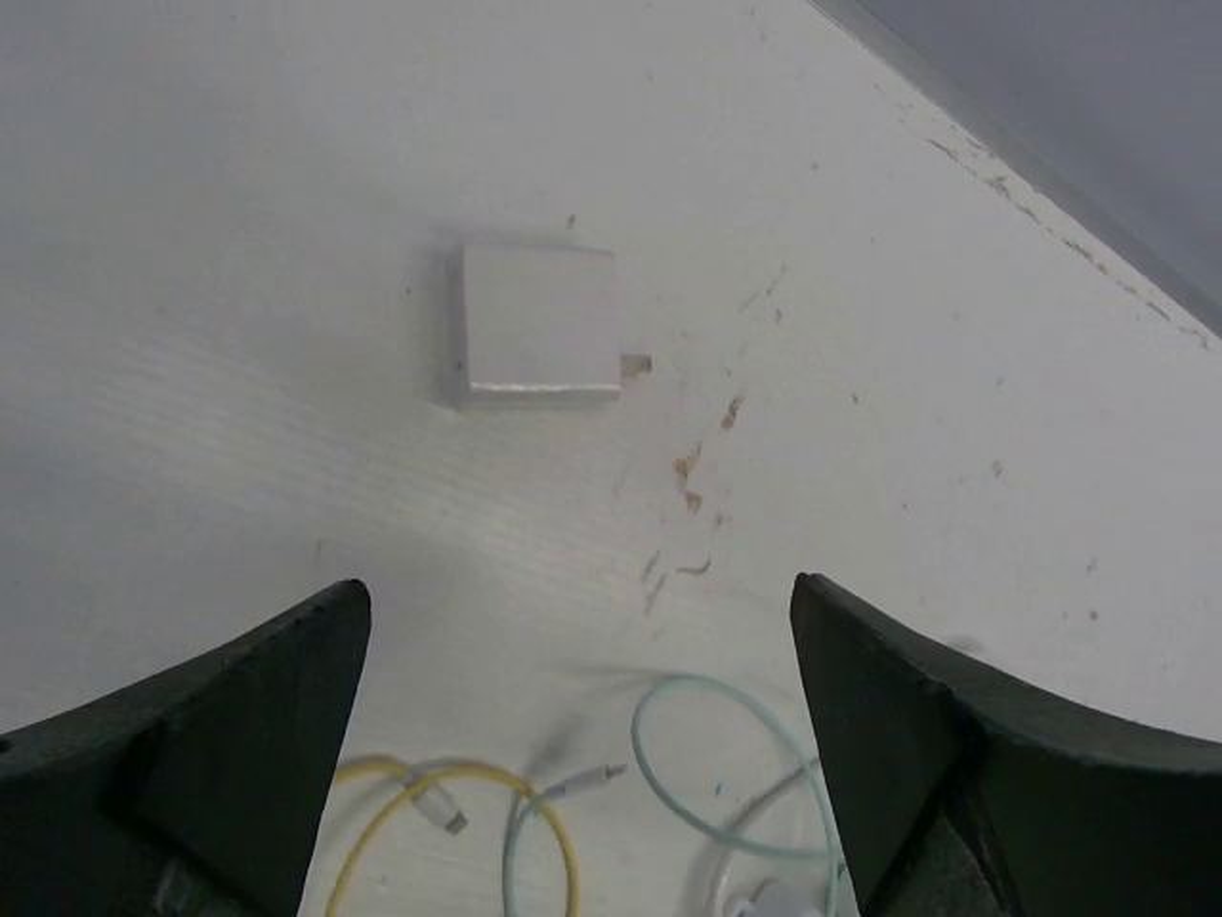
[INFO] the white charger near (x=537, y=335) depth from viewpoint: 25.3 cm
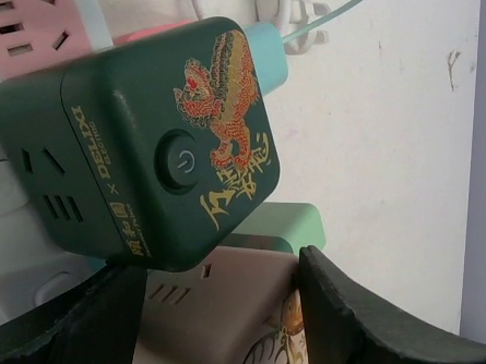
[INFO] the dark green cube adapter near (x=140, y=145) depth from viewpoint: 9.6 cm
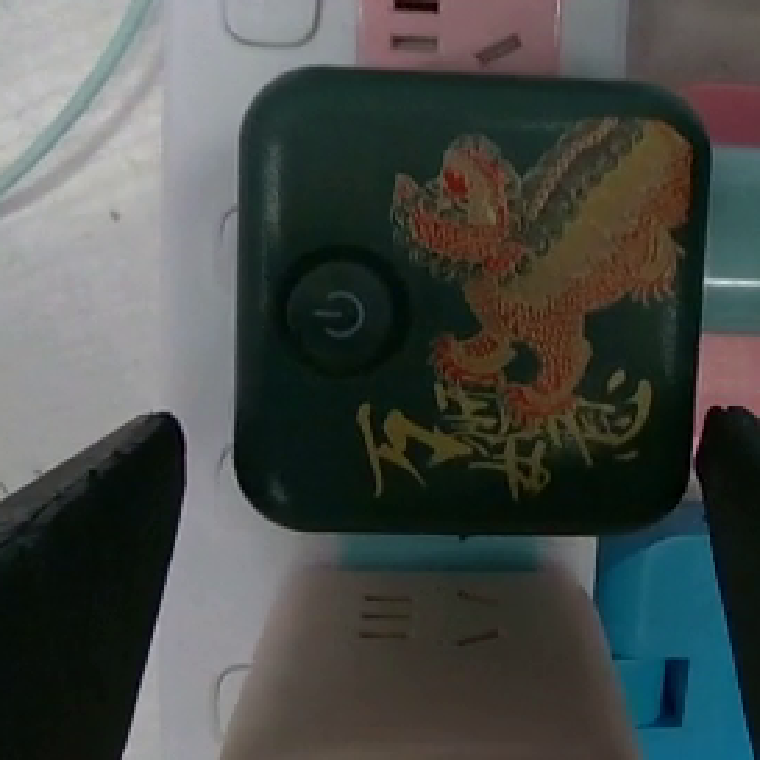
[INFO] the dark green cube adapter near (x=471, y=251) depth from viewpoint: 12.7 cm
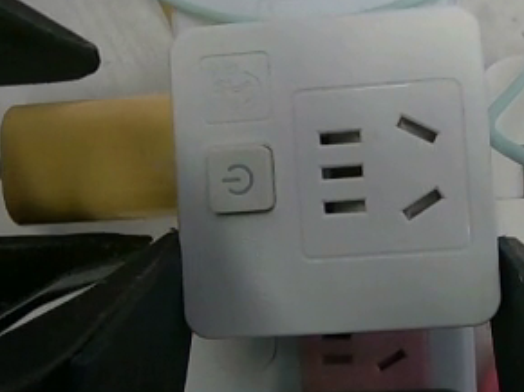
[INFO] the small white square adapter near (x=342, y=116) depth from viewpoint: 13.3 cm
